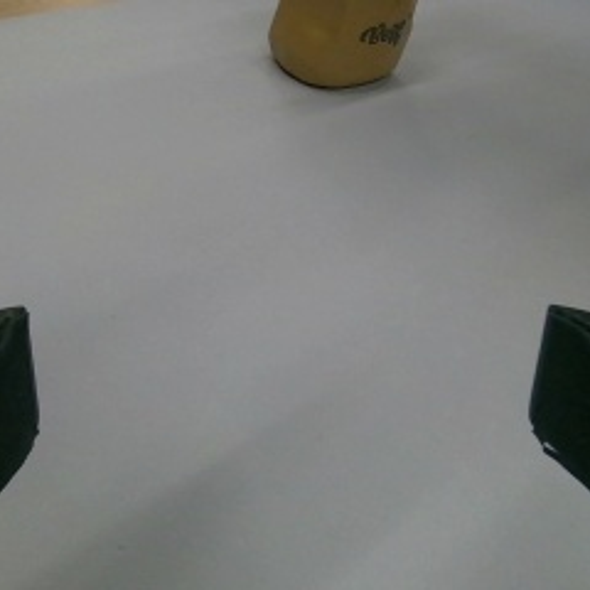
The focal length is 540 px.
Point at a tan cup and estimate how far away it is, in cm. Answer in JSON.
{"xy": [340, 43], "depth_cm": 29.9}
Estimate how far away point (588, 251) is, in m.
0.24
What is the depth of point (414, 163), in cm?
27.4
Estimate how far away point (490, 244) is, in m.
0.23
